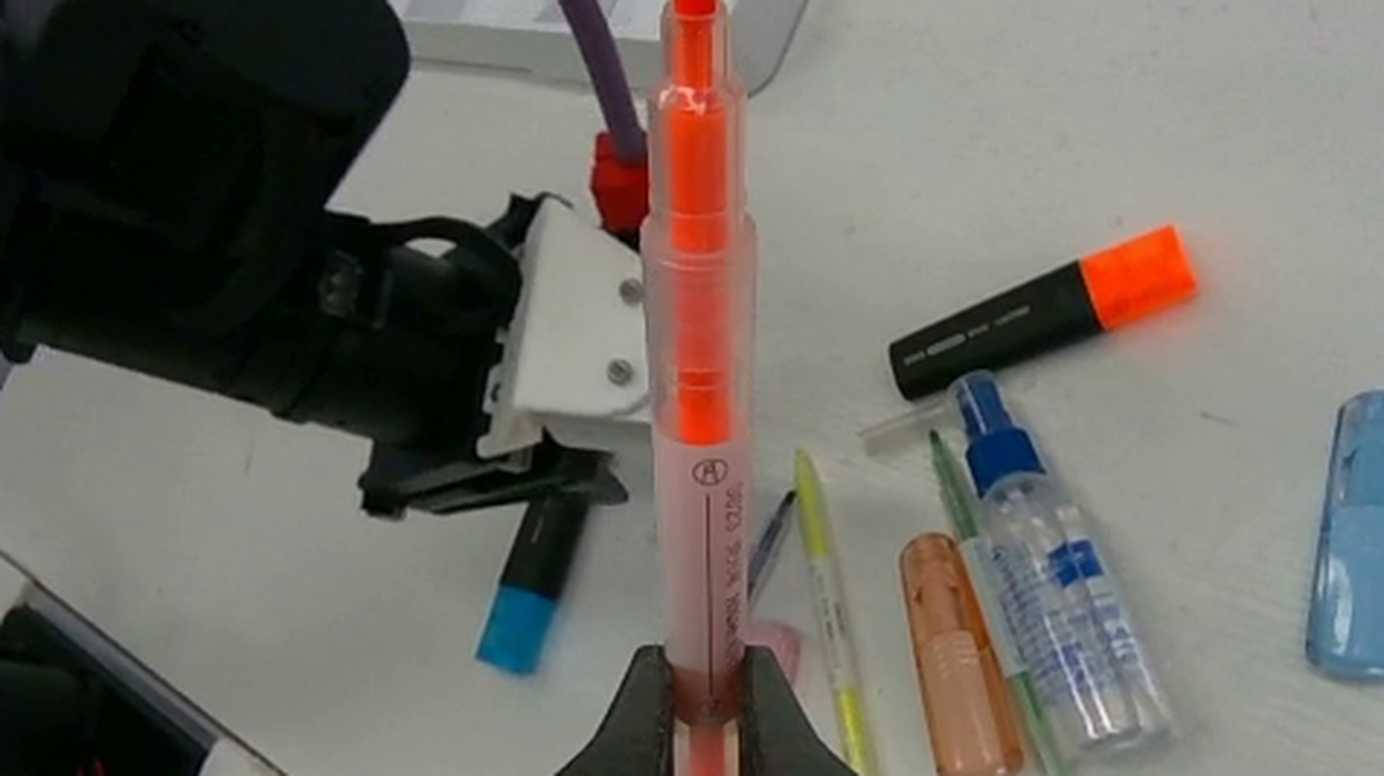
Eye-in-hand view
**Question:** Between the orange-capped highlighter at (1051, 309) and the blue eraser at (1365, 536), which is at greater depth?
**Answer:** The orange-capped highlighter

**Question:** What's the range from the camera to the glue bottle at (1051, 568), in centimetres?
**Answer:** About 35.8cm

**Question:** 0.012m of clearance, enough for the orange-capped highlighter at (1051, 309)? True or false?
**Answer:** False

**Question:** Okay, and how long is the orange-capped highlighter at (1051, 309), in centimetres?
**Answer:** About 10.4cm

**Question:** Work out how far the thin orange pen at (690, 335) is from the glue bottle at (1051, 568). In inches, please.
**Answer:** About 10.9in

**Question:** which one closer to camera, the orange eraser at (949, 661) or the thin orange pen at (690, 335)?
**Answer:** The thin orange pen

